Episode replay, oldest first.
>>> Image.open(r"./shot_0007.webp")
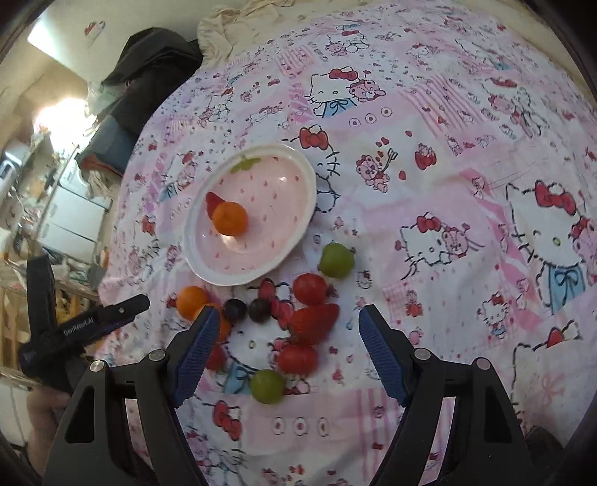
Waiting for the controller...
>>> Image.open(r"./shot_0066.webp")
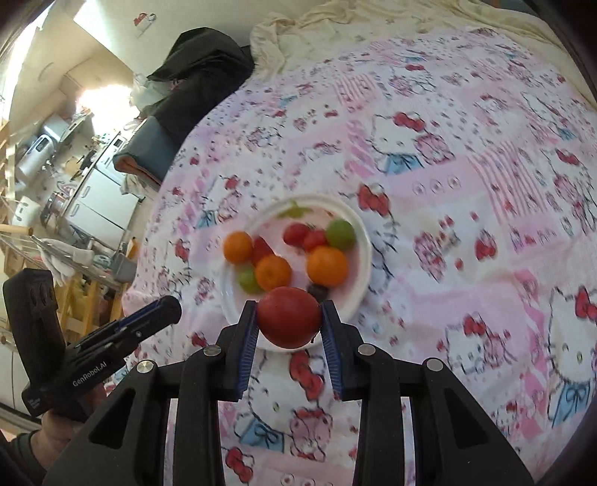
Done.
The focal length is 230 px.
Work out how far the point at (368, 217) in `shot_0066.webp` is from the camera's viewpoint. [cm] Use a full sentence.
Measured from the camera, the point at (368, 217) in `shot_0066.webp` is 25.4 centimetres away.

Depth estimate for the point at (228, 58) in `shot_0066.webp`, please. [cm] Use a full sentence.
The z-distance from the camera to the point at (228, 58) in `shot_0066.webp` is 80.1 centimetres.

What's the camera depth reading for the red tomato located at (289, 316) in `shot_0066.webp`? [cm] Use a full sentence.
From the lens, the red tomato located at (289, 316) in `shot_0066.webp` is about 10.4 centimetres away.

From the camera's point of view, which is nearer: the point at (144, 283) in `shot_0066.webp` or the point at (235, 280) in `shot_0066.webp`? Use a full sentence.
Between the point at (144, 283) in `shot_0066.webp` and the point at (235, 280) in `shot_0066.webp`, the one that comes first in depth is the point at (235, 280) in `shot_0066.webp`.

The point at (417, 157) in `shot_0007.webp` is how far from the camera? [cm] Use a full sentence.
Along the camera's viewing axis, the point at (417, 157) in `shot_0007.webp` is 20.3 centimetres out.

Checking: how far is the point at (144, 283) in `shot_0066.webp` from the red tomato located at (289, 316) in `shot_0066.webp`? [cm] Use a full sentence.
A straight line from the point at (144, 283) in `shot_0066.webp` to the red tomato located at (289, 316) in `shot_0066.webp` would be 45.3 centimetres long.

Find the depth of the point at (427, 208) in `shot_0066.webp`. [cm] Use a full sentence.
From the lens, the point at (427, 208) in `shot_0066.webp` is about 21.3 centimetres away.

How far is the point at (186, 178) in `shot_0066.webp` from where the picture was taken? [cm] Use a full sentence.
Along the camera's viewing axis, the point at (186, 178) in `shot_0066.webp` is 47.5 centimetres out.

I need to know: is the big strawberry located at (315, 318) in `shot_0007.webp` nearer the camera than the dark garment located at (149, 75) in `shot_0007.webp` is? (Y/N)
Y

